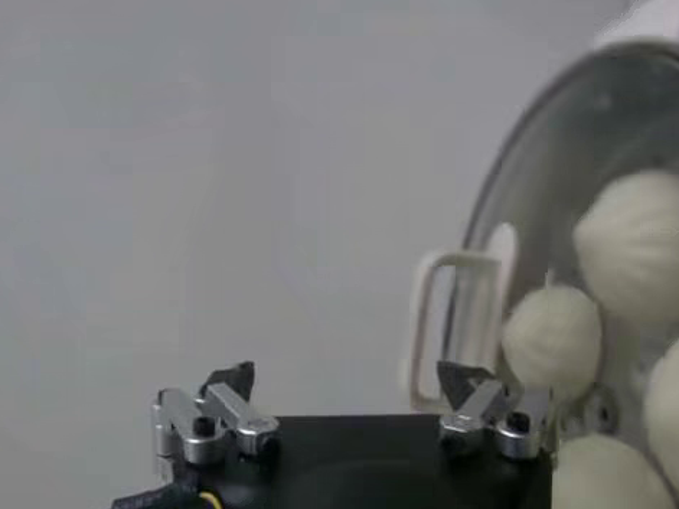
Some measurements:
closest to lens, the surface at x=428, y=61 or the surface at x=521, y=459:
the surface at x=521, y=459
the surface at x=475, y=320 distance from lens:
14.3 inches
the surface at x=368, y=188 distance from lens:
22.9 inches
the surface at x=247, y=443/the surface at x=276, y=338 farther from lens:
the surface at x=276, y=338
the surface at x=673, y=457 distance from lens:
7.5 inches
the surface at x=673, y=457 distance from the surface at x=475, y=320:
7.0 inches
